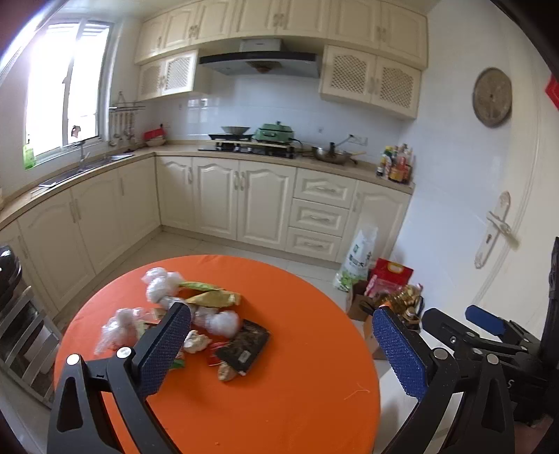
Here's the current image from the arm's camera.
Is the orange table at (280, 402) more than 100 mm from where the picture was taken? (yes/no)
Yes.
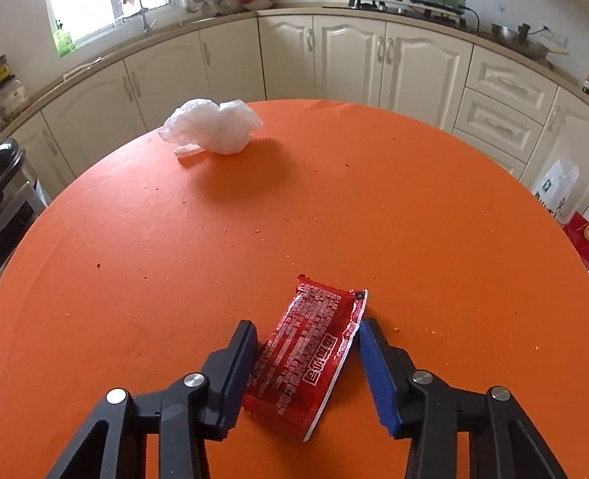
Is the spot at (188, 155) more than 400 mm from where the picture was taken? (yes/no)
No.
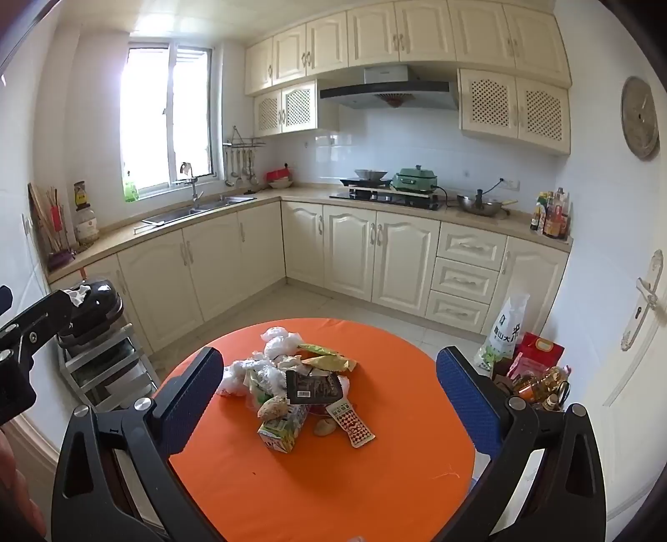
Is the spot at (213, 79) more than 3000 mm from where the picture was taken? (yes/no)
No.
